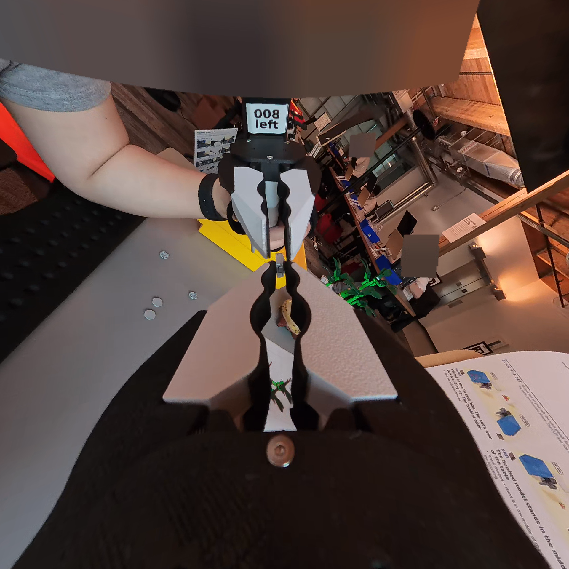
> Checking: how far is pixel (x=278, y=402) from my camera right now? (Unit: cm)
The distance between the lens and pixel (x=278, y=402) is 45.9 centimeters.
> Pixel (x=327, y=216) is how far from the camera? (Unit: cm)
The distance from the camera to pixel (x=327, y=216) is 408.2 centimeters.
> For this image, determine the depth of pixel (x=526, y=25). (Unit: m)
Pixel (x=526, y=25) lies at roughly 1.925 meters from the camera.
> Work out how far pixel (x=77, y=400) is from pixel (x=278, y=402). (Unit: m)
The estimated distance from pixel (x=278, y=402) to pixel (x=77, y=400) is 0.311 meters.
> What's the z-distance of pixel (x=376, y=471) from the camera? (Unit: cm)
From the viewpoint of this photo, pixel (x=376, y=471) is 4.7 centimeters away.
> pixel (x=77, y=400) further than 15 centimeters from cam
yes
